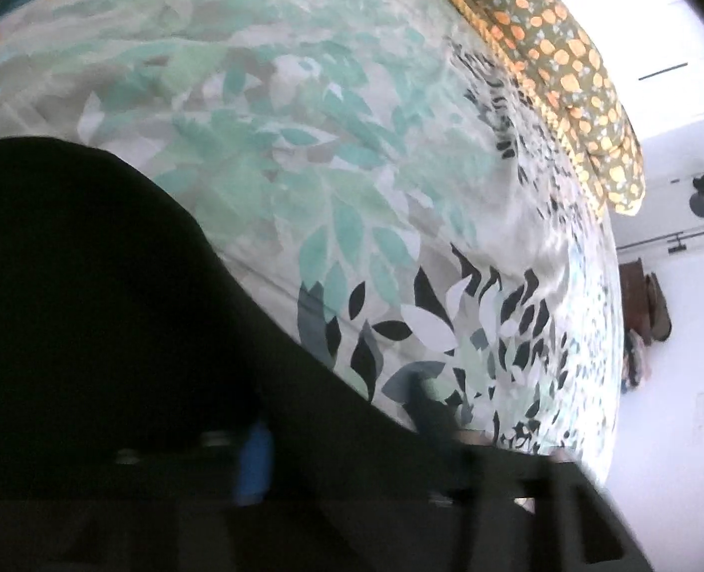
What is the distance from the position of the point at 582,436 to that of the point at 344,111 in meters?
0.606

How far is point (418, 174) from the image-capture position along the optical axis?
23.0 cm

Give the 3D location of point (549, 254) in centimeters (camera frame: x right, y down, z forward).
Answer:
(27.5, -4.7, 36.0)

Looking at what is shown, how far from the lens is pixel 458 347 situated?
0.225 metres

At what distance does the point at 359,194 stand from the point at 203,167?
0.320ft

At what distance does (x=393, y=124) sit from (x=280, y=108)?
0.100 m

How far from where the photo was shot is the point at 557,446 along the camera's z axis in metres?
0.315

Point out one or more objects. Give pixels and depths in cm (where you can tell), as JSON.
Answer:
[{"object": "floral bedspread", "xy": [323, 144], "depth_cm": 18.1}, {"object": "black pants", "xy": [98, 319]}]

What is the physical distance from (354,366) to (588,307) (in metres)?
0.539

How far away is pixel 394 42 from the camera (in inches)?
10.36

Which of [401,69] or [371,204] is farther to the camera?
[401,69]

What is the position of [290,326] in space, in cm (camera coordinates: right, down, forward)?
(-3.1, 2.1, 15.2)

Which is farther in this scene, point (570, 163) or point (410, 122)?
point (570, 163)

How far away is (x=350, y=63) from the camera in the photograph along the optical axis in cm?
21.0

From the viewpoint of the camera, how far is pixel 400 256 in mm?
204

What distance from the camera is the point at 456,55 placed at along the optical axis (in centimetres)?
37.7

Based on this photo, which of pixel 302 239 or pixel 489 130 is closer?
pixel 302 239

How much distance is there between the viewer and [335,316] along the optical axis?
16.9 centimetres
